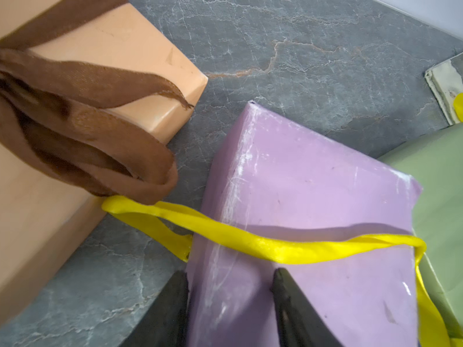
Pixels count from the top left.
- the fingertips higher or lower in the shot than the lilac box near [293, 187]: lower
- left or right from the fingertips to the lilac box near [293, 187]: right
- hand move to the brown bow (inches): 3.3 to the left, then 3.0 up, then 1.1 forward
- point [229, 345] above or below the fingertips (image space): below
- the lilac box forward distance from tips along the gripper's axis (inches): 1.0
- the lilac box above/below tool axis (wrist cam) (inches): 1.3 up
